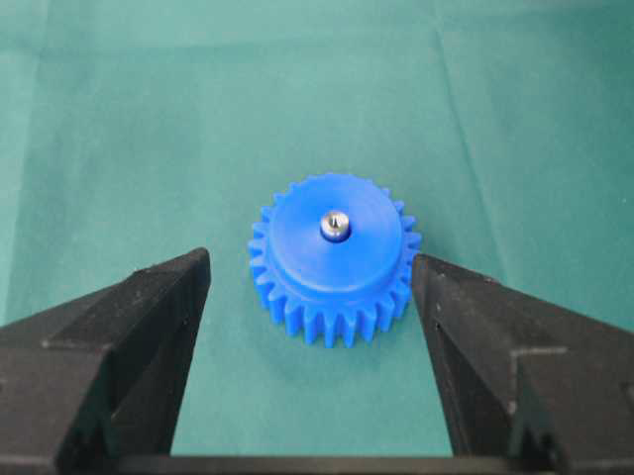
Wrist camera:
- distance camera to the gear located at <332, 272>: 270 mm
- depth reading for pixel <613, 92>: 370 mm
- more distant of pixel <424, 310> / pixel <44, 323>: pixel <424, 310>
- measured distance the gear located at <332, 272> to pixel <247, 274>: 63 mm
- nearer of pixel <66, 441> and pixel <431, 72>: pixel <66, 441>
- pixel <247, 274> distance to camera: 318 mm
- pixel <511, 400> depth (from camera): 96 mm
